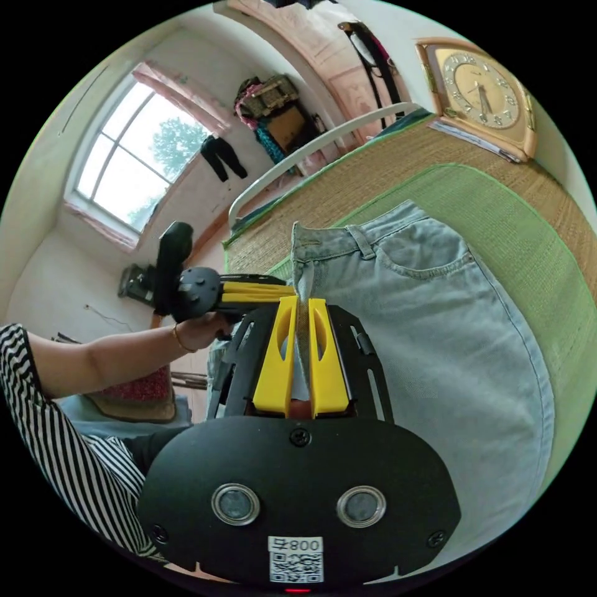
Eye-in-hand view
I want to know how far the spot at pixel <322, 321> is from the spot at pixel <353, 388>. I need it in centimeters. 4.3 cm
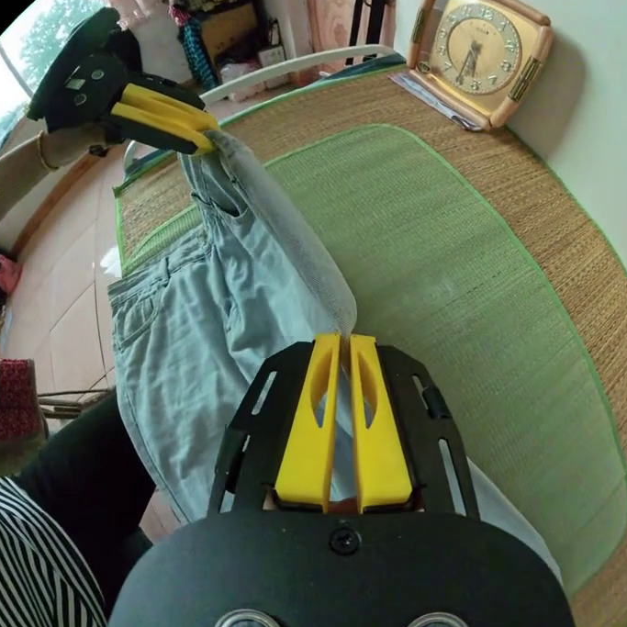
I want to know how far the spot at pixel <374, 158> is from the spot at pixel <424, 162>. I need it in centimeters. 10.5 cm
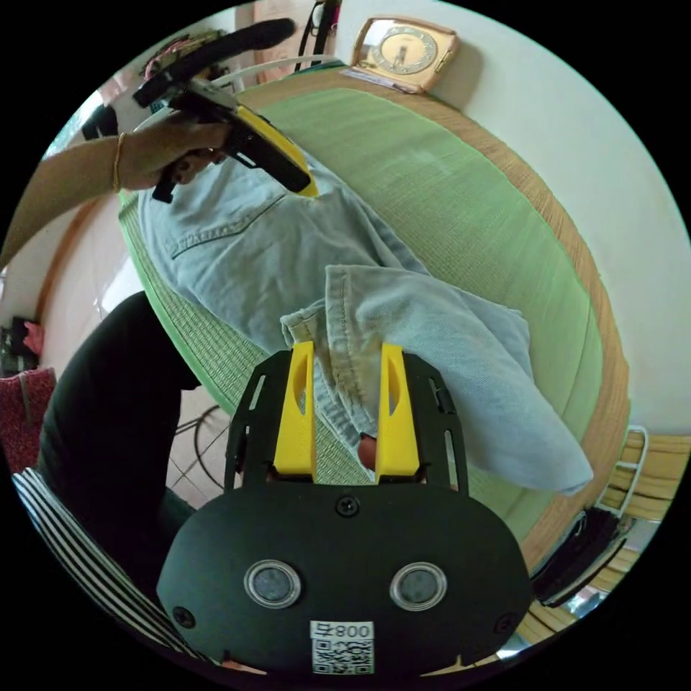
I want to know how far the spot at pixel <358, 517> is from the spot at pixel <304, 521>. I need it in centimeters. 1.4 cm
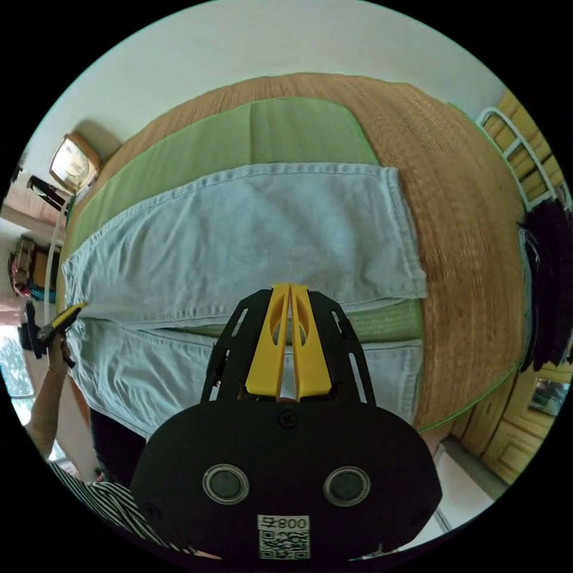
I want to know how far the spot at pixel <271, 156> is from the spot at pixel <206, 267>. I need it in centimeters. 22.7 cm
